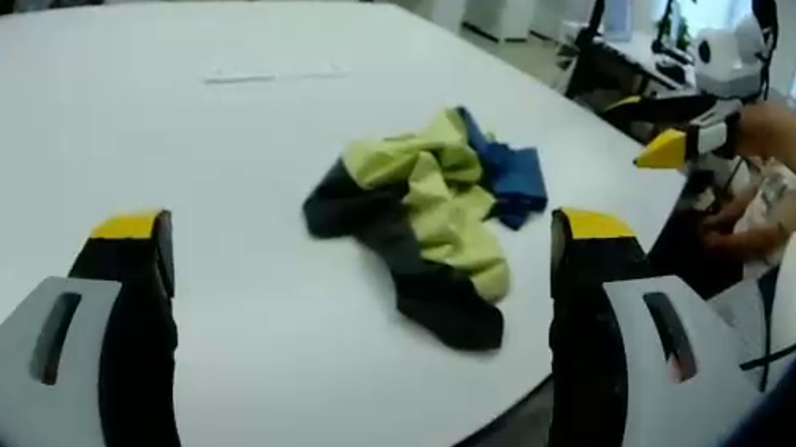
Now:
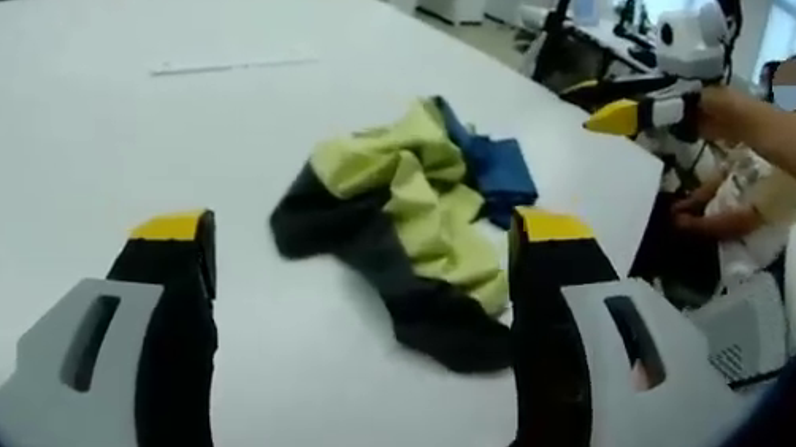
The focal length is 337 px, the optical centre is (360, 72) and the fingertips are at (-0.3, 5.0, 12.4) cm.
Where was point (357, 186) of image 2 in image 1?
[379, 179]
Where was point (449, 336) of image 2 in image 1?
[450, 316]
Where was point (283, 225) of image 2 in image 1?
[315, 210]
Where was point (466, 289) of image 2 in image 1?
[467, 273]
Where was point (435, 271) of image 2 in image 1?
[439, 256]
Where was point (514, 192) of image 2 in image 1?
[525, 195]
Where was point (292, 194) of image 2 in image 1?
[325, 184]
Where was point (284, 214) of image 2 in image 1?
[317, 201]
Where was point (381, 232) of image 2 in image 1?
[396, 220]
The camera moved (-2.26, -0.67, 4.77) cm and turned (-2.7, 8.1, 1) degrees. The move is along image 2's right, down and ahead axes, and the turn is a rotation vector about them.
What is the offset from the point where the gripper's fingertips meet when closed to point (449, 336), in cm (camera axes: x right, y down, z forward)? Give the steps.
Same point in image 1: (450, 316)
Lens distortion: too large to triangulate
Depth by eye ~ 18.0 cm
Right of the camera ~ 6.4 cm
Down from the camera ~ 19.0 cm
Offset = (right, down, depth) - fingertips = (6.4, 19.0, 18.0) - (-0.3, 5.0, 12.4) = (6.7, 14.0, 5.6) cm
Would closing now pinch that exact spot? no
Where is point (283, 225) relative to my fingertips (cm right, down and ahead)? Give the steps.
Same point in image 1: (315, 210)
Lens distortion: too large to triangulate
Depth by eye ~ 25.9 cm
Right of the camera ~ -6.5 cm
Down from the camera ~ 13.0 cm
Offset = (right, down, depth) - fingertips = (-6.5, 13.0, 25.9) - (-0.3, 5.0, 12.4) = (-6.2, 8.0, 13.5) cm
Would closing now pinch that exact spot? no
